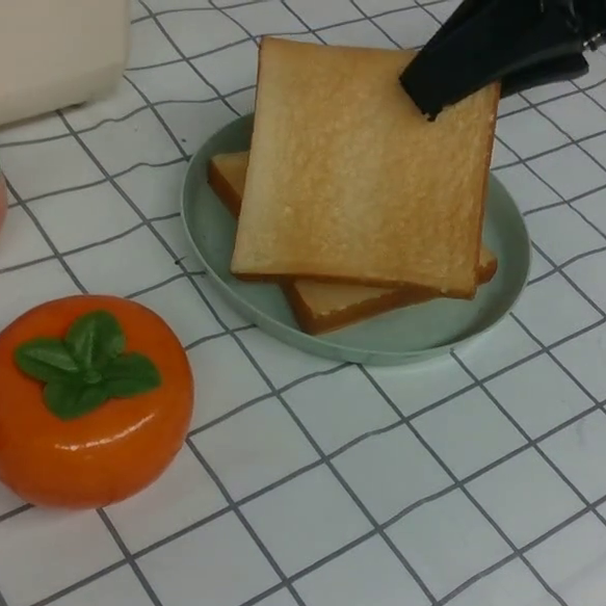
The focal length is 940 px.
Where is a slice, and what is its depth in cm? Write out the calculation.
Location: (368, 175)
Endpoints: (250, 155), (487, 184)
Size in pixels = sqrt((487 - 250)^2 + (184 - 155)^2) = 239 px
Actual size: about 11.4 cm
Depth = focal length * actual size / size in pixels = 940 * 11.4 / 239 = 44.8 cm
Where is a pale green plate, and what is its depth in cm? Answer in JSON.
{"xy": [414, 334], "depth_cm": 47.8}
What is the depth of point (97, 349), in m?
0.353
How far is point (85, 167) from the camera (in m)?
0.517
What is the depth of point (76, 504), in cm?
34.1
